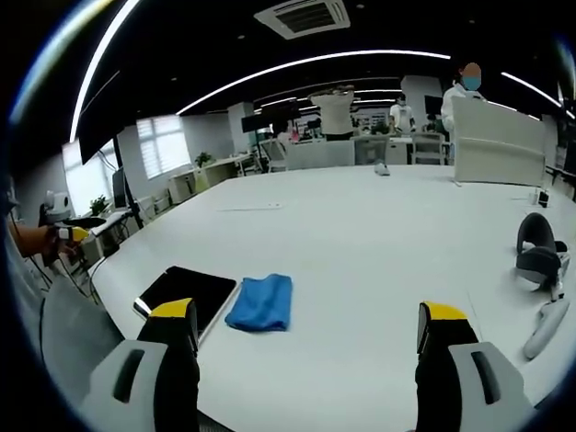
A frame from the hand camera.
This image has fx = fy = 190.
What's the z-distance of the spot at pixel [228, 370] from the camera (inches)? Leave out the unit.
7.1
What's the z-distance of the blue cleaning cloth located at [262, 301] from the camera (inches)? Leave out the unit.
10.5
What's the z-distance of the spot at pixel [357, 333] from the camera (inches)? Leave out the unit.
8.2
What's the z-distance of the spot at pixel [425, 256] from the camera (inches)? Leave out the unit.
11.7
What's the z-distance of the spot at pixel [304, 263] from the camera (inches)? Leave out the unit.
14.5
